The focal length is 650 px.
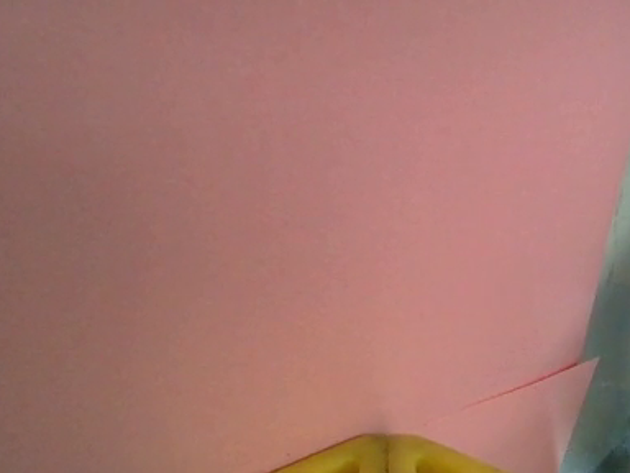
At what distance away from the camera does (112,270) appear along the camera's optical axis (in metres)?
0.059

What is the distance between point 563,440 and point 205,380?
0.335 feet

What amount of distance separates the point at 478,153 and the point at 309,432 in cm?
4.4

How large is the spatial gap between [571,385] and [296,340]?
84 mm

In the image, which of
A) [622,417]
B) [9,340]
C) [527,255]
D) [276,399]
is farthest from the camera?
[622,417]

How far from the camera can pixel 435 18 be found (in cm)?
7.6

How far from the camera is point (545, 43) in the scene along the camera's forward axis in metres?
0.092

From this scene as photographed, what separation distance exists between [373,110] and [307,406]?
3.7cm

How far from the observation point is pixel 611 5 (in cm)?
10.1

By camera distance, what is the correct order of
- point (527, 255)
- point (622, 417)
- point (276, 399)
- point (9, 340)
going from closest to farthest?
point (9, 340), point (276, 399), point (527, 255), point (622, 417)

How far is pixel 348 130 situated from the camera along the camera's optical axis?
7.3 centimetres

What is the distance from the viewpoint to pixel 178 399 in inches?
2.68

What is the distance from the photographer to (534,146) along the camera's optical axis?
0.321 feet

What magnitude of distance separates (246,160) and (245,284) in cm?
1.3

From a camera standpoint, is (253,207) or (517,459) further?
(517,459)

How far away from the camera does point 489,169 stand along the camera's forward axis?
92mm

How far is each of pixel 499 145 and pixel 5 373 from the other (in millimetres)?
68

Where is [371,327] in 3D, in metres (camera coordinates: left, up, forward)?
(-0.008, -0.012, 0.085)

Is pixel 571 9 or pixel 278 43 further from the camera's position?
pixel 571 9

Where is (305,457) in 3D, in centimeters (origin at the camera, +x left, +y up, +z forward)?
(0.1, -2.8, 8.4)

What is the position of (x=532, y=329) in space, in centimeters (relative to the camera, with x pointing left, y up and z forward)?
(-4.0, -1.7, 11.5)

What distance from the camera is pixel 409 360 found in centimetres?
9.3
